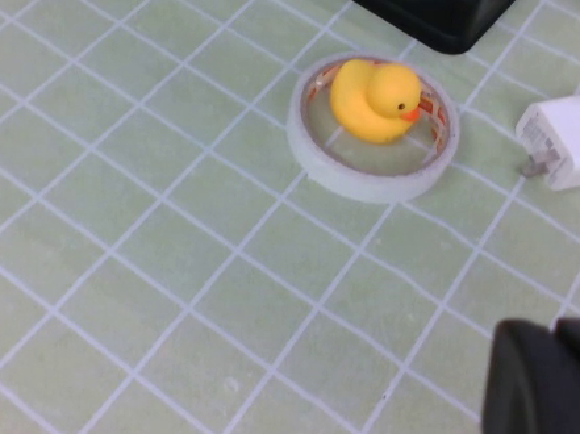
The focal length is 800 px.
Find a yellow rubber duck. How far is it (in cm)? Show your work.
Position in the image: (375, 97)
Endpoints: (331, 97), (417, 107)
Apparent size = √((417 - 331)² + (107 - 97)²) = 87 px
Actual size ≈ 4.4 cm
Depth = focal length · actual size / apparent size = 800 · 4.4 / 87 = 40.5 cm
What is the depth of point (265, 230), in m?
0.38
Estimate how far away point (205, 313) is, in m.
0.35
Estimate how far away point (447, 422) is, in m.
0.33
